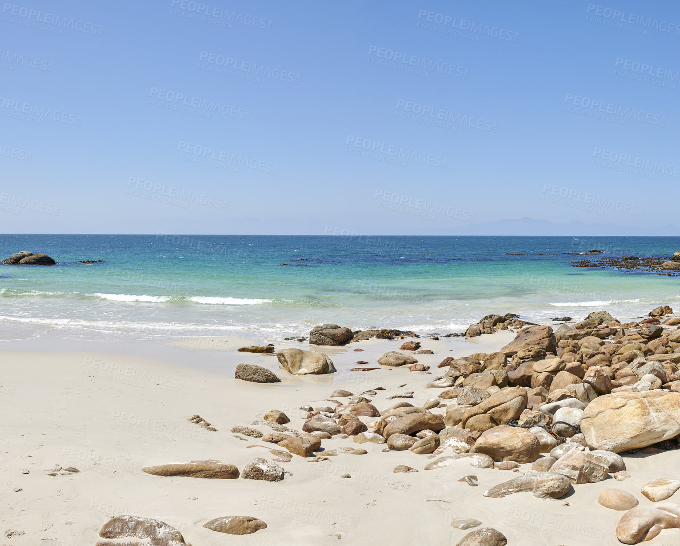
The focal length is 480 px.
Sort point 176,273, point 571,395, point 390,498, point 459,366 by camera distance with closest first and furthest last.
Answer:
point 390,498 → point 571,395 → point 459,366 → point 176,273

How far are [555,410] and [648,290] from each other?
26.5 m

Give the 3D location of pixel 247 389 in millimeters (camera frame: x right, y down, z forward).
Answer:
(-1914, 2424, 10003)

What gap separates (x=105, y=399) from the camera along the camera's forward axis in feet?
27.9

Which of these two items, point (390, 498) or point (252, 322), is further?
point (252, 322)

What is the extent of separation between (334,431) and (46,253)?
263ft

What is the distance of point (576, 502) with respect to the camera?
4436 millimetres

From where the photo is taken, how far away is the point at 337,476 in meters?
5.57

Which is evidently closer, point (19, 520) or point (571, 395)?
point (19, 520)

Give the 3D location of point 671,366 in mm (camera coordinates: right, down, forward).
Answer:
(6204, 1749, 8994)

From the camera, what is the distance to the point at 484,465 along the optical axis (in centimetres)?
549

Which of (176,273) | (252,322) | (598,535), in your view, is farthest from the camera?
(176,273)

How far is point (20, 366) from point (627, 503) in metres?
11.6

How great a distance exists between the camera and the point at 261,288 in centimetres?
2900

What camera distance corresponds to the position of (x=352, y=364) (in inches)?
502

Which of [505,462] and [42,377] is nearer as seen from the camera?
[505,462]

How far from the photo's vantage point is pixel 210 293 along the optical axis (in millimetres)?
26990

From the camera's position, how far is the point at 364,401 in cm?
907

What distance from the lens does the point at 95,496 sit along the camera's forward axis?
4505mm

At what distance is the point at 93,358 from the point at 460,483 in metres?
10.0

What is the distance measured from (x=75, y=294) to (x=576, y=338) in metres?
24.1

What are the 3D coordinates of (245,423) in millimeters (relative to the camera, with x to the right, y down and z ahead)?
(-1544, 2460, 7845)

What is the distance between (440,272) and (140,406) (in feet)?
120
